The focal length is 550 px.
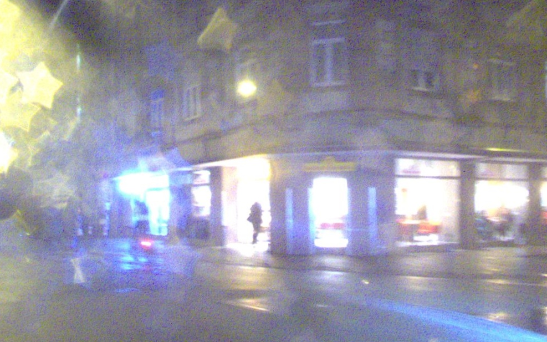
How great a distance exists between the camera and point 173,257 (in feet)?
58.9

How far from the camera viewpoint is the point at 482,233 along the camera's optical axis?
19909 millimetres

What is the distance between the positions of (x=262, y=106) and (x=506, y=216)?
9950 millimetres

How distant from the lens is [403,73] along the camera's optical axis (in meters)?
17.9

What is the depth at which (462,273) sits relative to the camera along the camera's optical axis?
13.4 meters

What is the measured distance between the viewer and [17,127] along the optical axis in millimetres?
53346

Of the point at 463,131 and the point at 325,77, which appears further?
the point at 463,131

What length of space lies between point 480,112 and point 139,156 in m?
15.5

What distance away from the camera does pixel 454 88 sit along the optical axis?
19.4 metres

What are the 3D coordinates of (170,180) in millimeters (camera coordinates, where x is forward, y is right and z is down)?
(24203, -4589, 421)

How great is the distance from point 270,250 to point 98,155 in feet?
59.8

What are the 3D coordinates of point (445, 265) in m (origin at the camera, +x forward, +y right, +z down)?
(14.50, 4.29, 2.34)

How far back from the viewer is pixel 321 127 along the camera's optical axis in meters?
17.3

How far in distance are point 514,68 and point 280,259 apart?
39.4 feet

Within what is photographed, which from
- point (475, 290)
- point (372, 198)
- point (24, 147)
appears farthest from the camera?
point (24, 147)

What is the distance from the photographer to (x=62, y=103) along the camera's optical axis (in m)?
40.1

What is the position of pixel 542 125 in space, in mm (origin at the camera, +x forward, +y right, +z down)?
(21778, 9797, -1587)

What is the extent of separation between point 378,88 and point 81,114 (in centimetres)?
2402

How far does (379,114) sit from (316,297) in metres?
5.66

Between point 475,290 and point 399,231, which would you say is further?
point 399,231

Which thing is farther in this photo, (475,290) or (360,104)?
(360,104)

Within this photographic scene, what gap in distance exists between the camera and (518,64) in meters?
21.8

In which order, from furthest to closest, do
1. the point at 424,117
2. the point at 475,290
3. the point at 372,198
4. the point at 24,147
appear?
the point at 24,147, the point at 424,117, the point at 372,198, the point at 475,290
